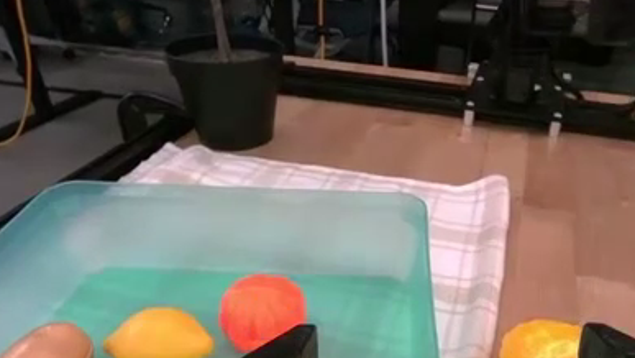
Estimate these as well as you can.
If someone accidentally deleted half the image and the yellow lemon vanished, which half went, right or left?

left

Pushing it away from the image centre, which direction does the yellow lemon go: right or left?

left

